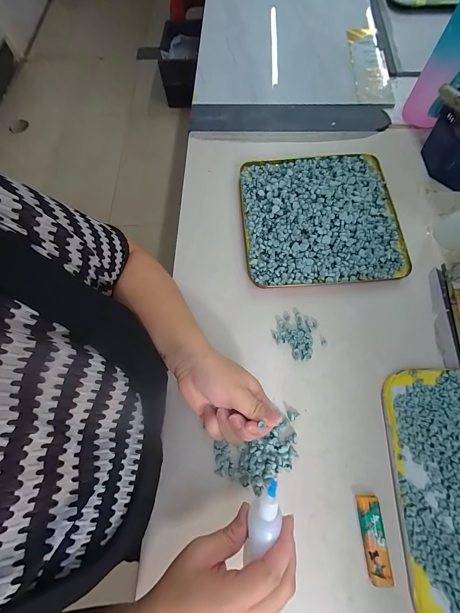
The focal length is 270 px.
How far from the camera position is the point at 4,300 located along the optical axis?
0.638 feet

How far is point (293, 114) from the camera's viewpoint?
54.1 cm

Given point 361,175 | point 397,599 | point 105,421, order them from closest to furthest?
point 105,421
point 397,599
point 361,175

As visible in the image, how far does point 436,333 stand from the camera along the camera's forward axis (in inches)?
14.91

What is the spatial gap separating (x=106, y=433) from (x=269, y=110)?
2.048ft

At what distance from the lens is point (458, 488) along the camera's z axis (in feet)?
0.992

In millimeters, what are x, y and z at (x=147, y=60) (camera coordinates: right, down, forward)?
(-655, -1961, 2165)

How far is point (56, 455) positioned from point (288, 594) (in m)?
0.211

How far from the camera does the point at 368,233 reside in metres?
0.412

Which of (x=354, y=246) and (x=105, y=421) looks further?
(x=354, y=246)

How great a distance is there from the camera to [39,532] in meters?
0.193

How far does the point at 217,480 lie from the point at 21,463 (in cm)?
21.9

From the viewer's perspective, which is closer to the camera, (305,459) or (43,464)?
(43,464)

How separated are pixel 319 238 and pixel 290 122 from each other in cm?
29.6

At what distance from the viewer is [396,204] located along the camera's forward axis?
459mm

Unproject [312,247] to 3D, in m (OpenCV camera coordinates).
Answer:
(0.121, -0.087, 0.399)

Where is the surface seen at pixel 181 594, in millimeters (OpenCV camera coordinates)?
(-38, 226, 213)

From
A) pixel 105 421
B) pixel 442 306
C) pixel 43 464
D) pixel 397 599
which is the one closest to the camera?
pixel 43 464

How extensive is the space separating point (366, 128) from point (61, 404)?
649 mm

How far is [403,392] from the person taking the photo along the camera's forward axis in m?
0.348

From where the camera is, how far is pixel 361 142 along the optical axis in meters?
0.512

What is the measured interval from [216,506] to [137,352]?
0.209m

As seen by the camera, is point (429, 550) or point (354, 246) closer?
point (429, 550)
